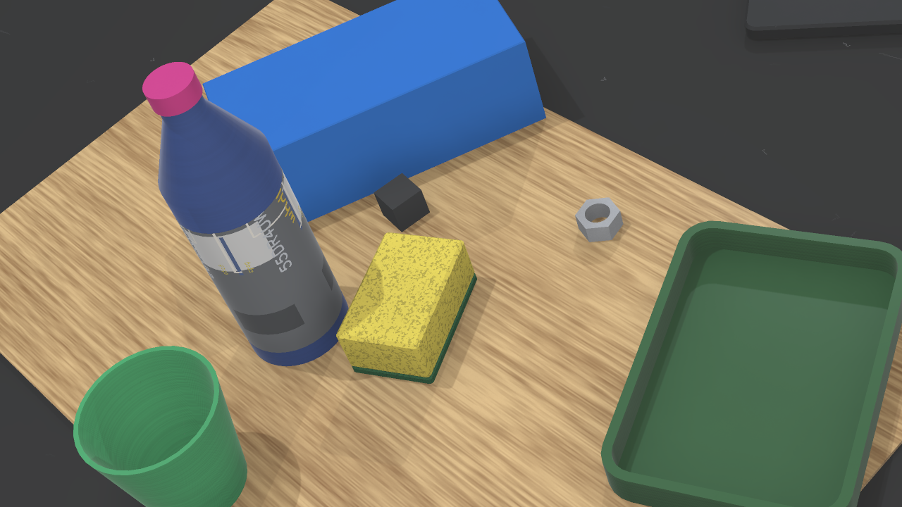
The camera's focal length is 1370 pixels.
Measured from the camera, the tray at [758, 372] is 793 mm away.
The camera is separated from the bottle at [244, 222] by 792 mm.
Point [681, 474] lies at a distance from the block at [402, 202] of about 281 mm.
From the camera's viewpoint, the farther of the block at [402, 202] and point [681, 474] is the block at [402, 202].
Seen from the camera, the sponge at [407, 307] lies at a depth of 844 mm.
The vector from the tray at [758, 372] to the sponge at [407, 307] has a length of 214 mm.
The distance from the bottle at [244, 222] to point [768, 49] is 410 mm.
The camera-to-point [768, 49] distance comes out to 974 mm.
